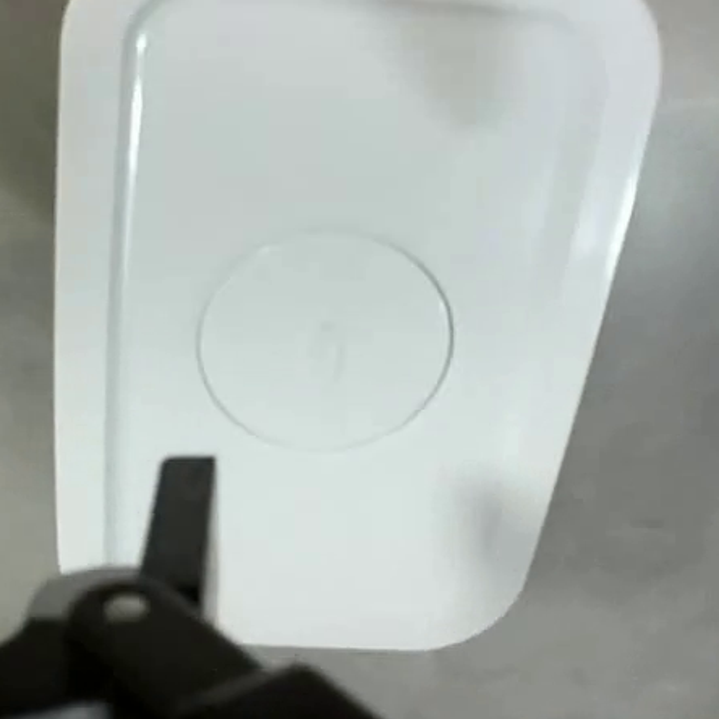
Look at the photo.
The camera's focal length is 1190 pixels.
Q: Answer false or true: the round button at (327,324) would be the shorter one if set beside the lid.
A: True.
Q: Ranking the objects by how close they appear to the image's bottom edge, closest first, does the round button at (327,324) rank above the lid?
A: Yes.
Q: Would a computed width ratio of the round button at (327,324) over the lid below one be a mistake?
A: No.
